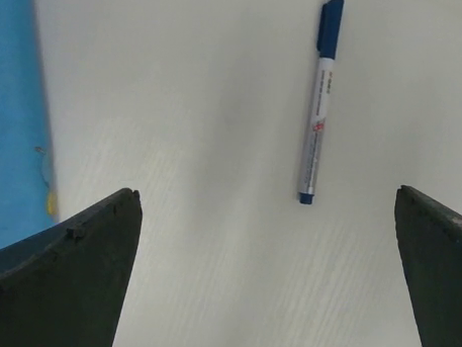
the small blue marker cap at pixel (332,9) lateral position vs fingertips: Right: 44mm.
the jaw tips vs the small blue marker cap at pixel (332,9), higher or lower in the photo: Lower.
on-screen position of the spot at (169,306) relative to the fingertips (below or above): Below.
